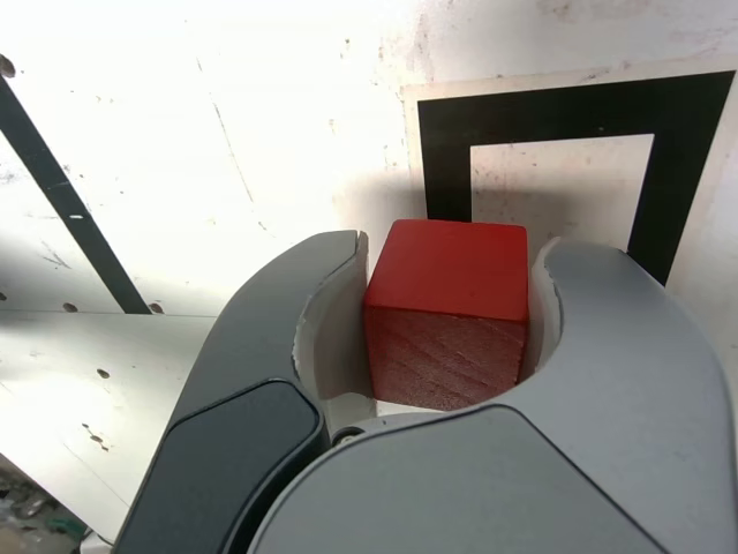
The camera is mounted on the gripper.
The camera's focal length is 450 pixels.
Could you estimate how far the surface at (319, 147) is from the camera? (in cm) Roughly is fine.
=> Depth: 18 cm.
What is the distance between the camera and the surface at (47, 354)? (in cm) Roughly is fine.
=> Its depth is about 32 cm.
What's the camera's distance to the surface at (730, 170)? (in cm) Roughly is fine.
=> 15 cm.
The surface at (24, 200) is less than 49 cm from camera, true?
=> Yes.
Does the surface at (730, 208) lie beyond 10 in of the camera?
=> No.
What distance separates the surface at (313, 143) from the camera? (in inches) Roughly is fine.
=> Roughly 7 in from the viewpoint.
